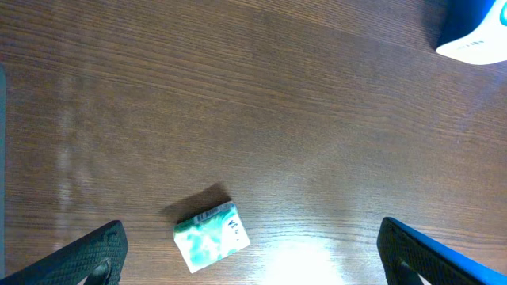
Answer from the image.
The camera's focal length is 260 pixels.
Query: How far must the fingertips go to be at the green tissue pack (cm)?
Result: About 20.4 cm.
